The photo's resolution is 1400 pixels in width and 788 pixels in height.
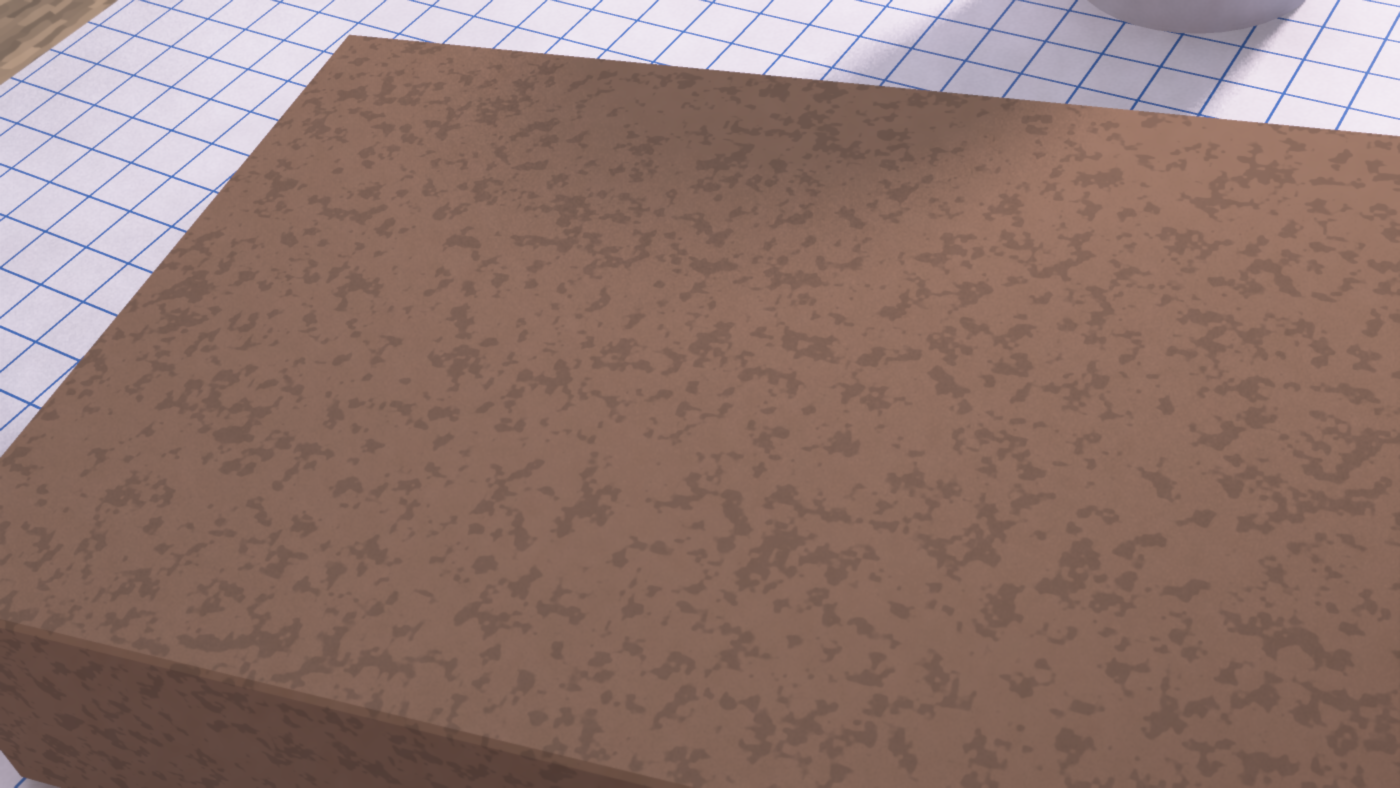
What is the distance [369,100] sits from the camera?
28.6 cm

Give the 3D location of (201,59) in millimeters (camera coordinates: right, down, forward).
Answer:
(-118, -79, 390)

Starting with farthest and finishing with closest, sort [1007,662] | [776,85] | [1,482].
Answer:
[776,85]
[1,482]
[1007,662]

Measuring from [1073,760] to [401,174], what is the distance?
149mm

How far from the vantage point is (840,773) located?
181 millimetres

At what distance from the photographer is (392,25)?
0.39 m

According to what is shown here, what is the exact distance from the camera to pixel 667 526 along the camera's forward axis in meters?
0.21

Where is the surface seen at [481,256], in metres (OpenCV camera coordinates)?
(-0.034, -0.021, 0.252)

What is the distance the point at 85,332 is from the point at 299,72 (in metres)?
0.09

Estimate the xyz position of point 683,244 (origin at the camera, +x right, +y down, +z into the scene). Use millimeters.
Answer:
(-2, -23, 248)

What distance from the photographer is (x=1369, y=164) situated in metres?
0.24

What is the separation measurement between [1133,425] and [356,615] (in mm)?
102

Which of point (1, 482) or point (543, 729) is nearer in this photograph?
point (543, 729)

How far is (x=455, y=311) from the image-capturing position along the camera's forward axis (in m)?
0.24

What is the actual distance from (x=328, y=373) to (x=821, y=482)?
0.08 m

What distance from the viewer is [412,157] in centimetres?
27.3

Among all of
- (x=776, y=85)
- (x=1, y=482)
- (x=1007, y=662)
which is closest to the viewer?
(x=1007, y=662)

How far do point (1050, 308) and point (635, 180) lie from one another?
7.1cm

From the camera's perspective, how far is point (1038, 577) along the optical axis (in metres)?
0.20

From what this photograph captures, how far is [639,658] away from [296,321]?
0.280 ft

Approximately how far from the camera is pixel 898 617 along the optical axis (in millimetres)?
195

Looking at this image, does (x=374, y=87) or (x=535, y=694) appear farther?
(x=374, y=87)

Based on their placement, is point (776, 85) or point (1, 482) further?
point (776, 85)
